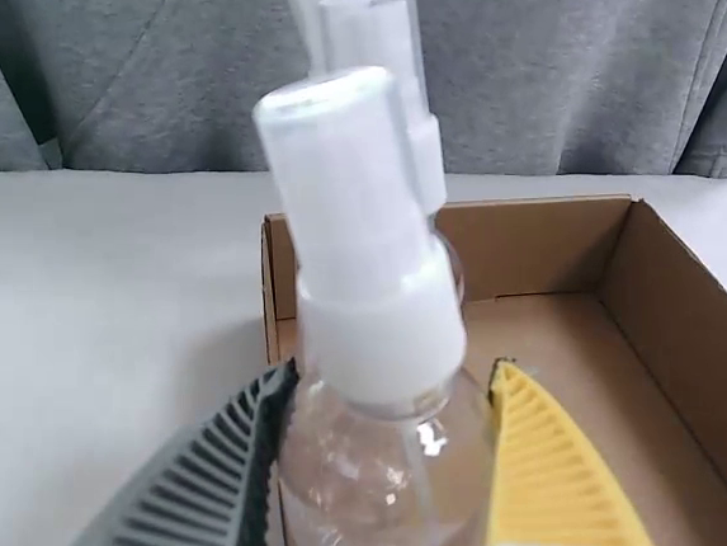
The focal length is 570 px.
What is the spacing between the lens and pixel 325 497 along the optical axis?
0.11 meters

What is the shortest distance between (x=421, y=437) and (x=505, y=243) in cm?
17.2

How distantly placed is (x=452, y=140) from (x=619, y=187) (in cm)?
11.3

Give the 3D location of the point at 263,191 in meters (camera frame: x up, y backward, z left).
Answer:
(0.051, -0.357, 0.062)

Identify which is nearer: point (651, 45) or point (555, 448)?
point (555, 448)

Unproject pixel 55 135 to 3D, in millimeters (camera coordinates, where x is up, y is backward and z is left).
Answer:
(86, -363, 194)

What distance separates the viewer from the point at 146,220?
1.074 ft

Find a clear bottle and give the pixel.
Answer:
(377,467)

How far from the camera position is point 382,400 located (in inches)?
3.88

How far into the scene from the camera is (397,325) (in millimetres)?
94

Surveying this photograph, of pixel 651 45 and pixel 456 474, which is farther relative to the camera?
pixel 651 45

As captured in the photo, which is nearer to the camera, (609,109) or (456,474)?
(456,474)

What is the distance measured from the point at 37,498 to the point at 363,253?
0.558 ft

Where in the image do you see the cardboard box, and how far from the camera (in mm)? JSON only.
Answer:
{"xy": [675, 310], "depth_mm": 238}

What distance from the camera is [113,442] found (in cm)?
21.1

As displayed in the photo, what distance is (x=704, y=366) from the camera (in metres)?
0.22

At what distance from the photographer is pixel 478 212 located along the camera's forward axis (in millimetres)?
244

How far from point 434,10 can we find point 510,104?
0.237 ft

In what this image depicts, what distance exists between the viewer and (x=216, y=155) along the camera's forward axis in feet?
1.18
